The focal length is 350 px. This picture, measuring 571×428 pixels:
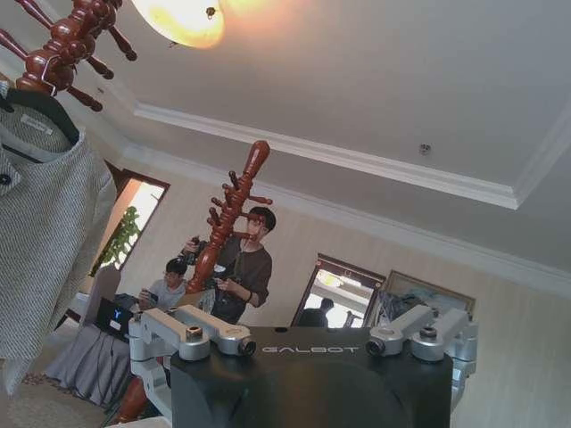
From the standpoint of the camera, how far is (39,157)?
675 millimetres

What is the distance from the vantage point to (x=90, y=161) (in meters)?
0.76

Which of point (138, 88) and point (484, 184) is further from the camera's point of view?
point (138, 88)

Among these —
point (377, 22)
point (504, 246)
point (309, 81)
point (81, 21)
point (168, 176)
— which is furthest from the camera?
point (168, 176)

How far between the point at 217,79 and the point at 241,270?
1.66 metres

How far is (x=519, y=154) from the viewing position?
7.338 ft

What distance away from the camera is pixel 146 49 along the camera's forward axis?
2.98 meters

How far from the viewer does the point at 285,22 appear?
2.07 metres

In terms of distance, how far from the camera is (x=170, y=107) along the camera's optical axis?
3840 millimetres

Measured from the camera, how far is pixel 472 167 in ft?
8.43

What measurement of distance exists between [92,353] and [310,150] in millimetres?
2434

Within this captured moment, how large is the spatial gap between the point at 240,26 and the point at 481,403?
354.4 cm

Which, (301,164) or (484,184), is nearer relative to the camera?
(484,184)

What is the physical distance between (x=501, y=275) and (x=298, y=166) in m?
2.22

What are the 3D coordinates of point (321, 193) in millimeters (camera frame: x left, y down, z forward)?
(-446, -266, 3900)

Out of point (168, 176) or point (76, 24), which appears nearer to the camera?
point (76, 24)

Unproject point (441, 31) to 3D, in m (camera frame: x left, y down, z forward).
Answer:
(-0.781, -0.909, 1.697)

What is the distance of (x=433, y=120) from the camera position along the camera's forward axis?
2295 mm

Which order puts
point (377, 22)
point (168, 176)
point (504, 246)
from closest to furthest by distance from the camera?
point (377, 22)
point (504, 246)
point (168, 176)

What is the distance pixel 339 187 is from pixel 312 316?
1.36 meters

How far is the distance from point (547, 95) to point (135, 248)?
4.49 metres

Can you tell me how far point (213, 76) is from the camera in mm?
2920

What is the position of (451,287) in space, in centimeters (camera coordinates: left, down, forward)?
(-166.3, 69.1, 340.0)
